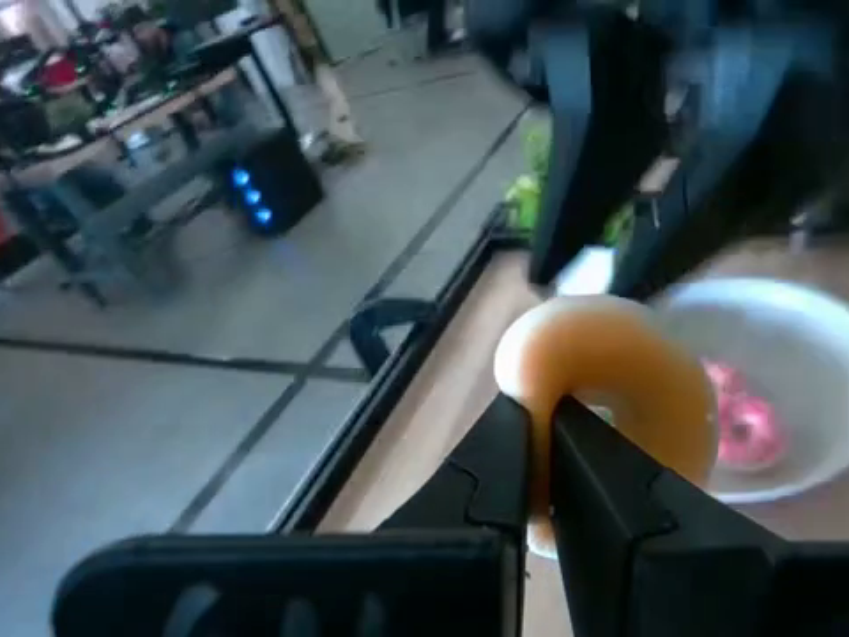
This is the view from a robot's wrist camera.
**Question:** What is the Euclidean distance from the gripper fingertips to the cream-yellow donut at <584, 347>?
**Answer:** 1.7cm.

